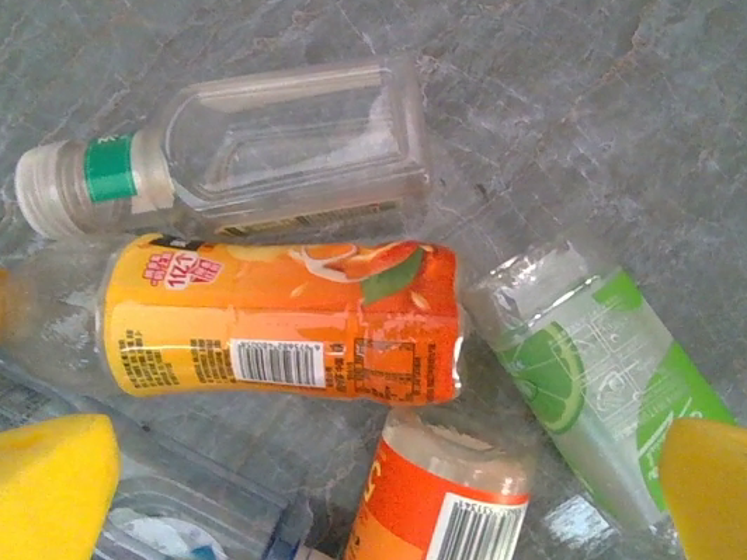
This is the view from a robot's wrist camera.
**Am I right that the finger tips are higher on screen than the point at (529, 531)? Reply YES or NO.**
YES

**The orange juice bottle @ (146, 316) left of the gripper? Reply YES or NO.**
YES

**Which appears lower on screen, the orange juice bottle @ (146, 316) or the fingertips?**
the fingertips

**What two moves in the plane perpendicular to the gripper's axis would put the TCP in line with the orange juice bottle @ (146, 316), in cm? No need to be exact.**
left: 8 cm, down: 4 cm

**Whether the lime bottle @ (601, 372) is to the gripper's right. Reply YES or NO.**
YES

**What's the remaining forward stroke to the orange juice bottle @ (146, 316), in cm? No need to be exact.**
9 cm

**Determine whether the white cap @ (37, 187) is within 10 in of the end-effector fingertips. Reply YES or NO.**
YES

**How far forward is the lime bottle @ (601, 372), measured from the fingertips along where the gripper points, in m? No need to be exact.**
0.08 m

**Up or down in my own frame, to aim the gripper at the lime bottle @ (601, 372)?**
down

